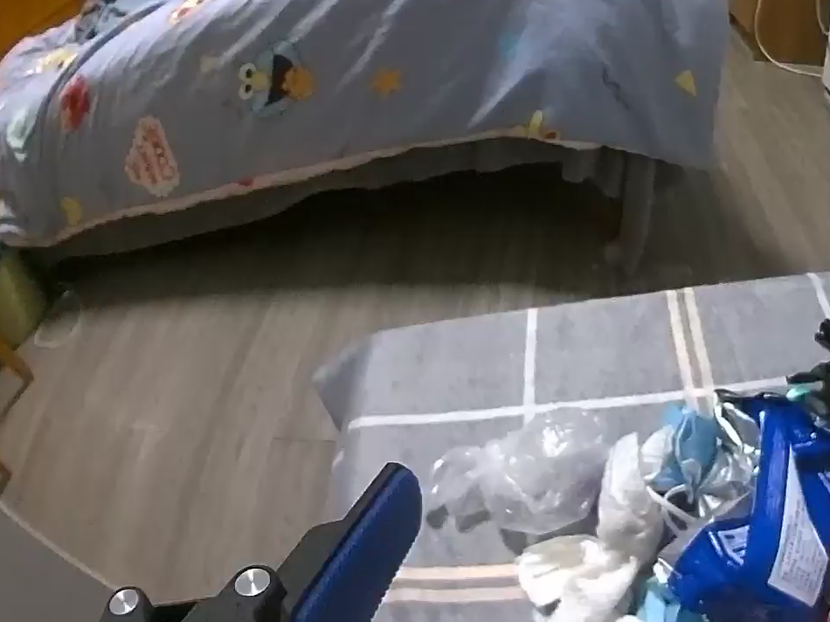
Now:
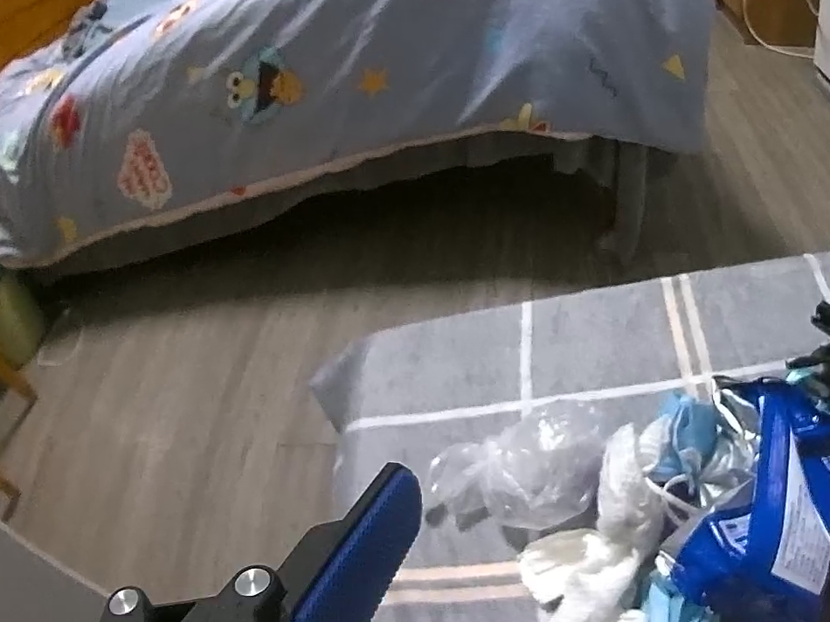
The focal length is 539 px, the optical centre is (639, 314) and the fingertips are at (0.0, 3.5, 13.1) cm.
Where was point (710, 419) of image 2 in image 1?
[711, 432]
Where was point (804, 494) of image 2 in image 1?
[801, 508]
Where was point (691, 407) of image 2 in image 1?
[693, 419]
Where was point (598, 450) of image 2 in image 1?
[601, 458]
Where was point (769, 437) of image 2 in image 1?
[769, 451]
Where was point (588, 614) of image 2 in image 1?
[584, 618]
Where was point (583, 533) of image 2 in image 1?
[581, 538]
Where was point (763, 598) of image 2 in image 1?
[758, 608]
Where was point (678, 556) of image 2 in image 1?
[676, 564]
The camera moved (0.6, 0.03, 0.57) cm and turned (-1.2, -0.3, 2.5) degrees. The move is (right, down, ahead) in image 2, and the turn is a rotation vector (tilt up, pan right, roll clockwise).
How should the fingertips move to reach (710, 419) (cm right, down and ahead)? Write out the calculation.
Same point in image 1: (711, 432)
Lens distortion: small
Corrected for the turn = (711, 432) rotated by (1.2, 0.3, -2.5) degrees = (718, 417)
Parallax in x = 718 - 710 = 8 px, too small to triangulate
Depth by eye ≈ 31.6 cm
Right of the camera ≈ 4.3 cm
Down from the camera ≈ 6.3 cm
From the fingertips = (right, down, depth) - fingertips = (4.3, 6.3, 31.6) - (0.0, 3.5, 13.1) = (4.3, 2.8, 18.5) cm
If I closed now, would that point be between the fingertips? no
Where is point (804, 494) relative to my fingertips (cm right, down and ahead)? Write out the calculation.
Same point in image 1: (801, 508)
Lens distortion: too large to triangulate
Depth by eye ≈ 25.1 cm
Right of the camera ≈ 8.3 cm
Down from the camera ≈ 9.0 cm
From the fingertips = (right, down, depth) - fingertips = (8.3, 9.0, 25.1) - (0.0, 3.5, 13.1) = (8.3, 5.5, 12.0) cm
If I closed now, would that point be between the fingertips? no
